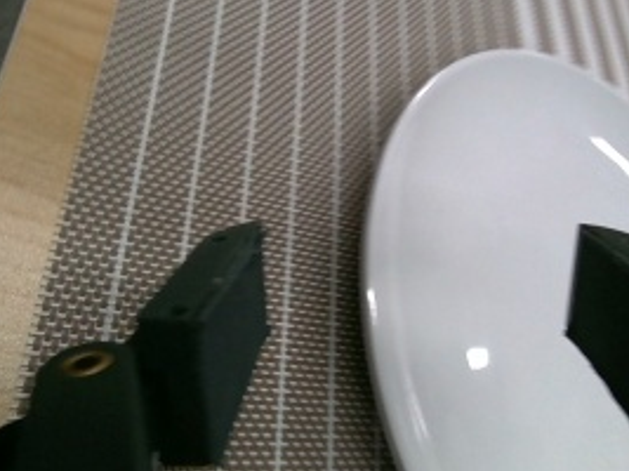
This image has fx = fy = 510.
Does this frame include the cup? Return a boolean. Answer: False
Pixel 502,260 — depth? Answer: 15.9cm.
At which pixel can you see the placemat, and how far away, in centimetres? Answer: 229,100, 14.0cm
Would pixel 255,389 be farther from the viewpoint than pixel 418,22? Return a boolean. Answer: False
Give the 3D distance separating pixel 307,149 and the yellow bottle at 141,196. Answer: I can't tell, because I don't see any yellow bottle.
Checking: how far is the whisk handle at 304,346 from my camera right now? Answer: I can't spot any whisk handle.
